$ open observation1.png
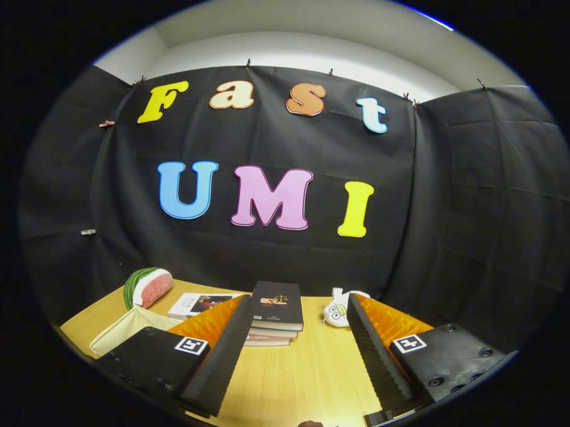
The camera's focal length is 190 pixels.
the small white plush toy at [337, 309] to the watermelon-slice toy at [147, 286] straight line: 68.6 cm
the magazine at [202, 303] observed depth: 56.0 cm
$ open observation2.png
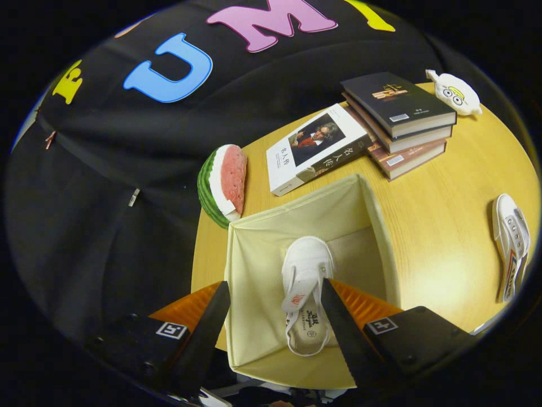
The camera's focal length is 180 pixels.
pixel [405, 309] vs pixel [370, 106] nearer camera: pixel [405, 309]
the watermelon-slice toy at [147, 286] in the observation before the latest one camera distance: 53.2 cm
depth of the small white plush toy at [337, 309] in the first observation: 55.4 cm
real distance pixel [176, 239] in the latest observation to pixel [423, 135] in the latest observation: 112.6 cm
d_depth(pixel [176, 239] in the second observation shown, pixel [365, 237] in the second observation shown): 64.8 cm
